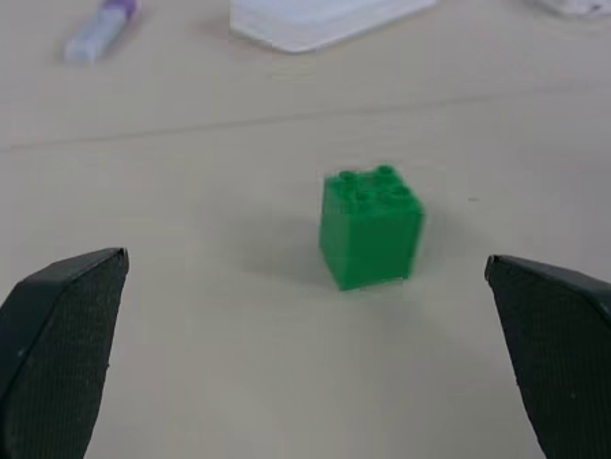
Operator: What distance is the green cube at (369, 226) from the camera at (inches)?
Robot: 7.9 in
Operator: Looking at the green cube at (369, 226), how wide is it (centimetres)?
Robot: 4.3 cm
